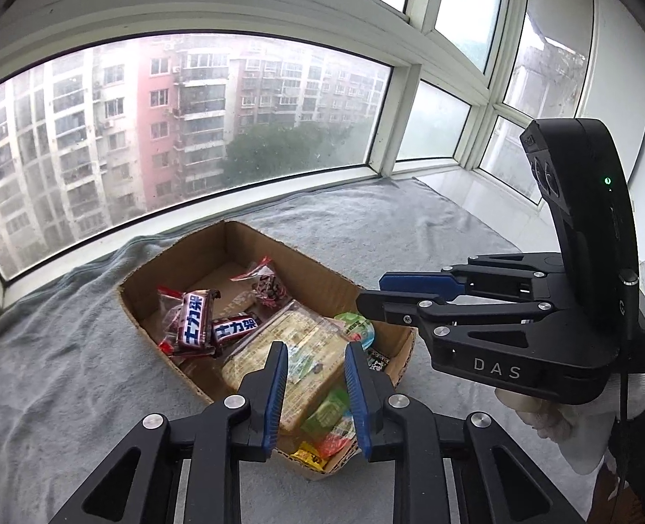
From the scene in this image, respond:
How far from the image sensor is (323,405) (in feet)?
0.690

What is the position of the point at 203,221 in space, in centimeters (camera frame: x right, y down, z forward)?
(-19.1, -6.8, 41.0)

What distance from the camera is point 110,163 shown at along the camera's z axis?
0.916 feet

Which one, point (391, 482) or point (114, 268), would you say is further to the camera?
point (114, 268)

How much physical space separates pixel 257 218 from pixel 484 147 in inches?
45.96

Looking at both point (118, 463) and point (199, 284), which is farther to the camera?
point (199, 284)

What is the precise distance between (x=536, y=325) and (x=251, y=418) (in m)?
0.109

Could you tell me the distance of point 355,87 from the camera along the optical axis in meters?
0.510

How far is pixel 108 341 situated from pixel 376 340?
30.0 centimetres

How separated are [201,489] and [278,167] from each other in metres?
0.533

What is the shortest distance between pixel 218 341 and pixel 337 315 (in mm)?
132

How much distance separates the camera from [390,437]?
0.063 metres

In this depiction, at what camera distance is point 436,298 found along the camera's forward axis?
0.133 metres

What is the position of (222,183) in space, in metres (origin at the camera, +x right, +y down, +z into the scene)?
(-0.174, -0.140, 0.445)

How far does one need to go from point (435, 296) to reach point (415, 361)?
7.44 inches

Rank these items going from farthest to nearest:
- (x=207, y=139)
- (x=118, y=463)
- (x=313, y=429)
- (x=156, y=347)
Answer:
(x=207, y=139), (x=313, y=429), (x=156, y=347), (x=118, y=463)

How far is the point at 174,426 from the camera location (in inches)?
2.42

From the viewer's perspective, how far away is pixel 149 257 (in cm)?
32.7

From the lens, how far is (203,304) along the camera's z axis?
22.6 centimetres

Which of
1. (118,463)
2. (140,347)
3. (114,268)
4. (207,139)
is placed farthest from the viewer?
(207,139)

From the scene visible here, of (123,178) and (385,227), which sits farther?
(385,227)

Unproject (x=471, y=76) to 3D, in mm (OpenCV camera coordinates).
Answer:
(513, -650, 679)

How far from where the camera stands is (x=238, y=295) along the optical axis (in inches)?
12.22
